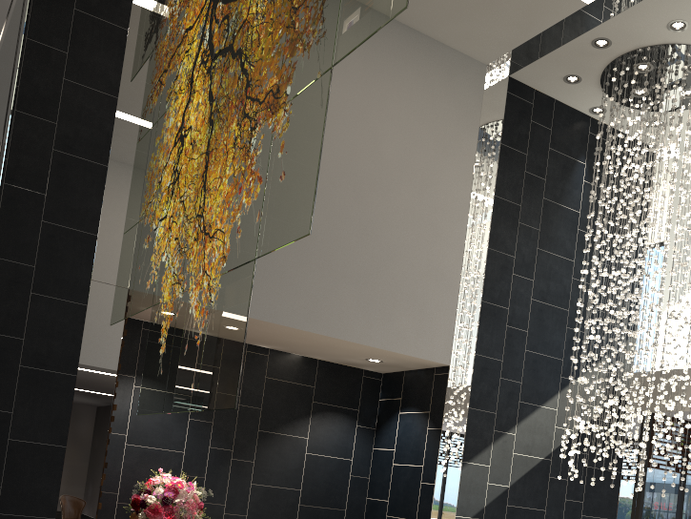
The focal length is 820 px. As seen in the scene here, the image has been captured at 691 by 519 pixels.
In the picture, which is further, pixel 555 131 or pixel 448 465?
pixel 555 131

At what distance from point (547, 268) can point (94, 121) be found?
15.7 ft

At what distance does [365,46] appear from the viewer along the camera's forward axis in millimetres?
8355

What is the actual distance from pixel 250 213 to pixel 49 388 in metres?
3.76

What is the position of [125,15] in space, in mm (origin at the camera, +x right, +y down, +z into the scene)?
(-1733, -1865, 7254)

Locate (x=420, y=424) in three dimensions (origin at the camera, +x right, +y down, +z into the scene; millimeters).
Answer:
(777, 1677, 8385)

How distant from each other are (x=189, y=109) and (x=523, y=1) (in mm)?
4512

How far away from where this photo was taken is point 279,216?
305 cm

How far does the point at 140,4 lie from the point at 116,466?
3967 mm

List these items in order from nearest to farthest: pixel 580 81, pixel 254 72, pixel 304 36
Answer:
pixel 304 36
pixel 254 72
pixel 580 81

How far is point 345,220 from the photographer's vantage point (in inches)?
312

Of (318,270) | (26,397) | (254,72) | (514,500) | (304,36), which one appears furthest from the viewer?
(514,500)

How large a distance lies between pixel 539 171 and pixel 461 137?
1064 millimetres

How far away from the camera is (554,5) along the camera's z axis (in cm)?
796

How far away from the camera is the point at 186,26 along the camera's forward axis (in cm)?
487

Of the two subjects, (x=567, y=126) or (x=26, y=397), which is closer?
(x=26, y=397)

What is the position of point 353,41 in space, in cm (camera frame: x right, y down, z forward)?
(3, -67, 283)

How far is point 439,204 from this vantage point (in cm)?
849

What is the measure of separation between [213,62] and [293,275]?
3467 millimetres

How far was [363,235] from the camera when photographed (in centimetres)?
798

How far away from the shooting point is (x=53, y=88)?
6855mm

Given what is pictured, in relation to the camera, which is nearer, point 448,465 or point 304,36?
point 304,36

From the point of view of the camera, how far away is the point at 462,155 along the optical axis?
8726mm
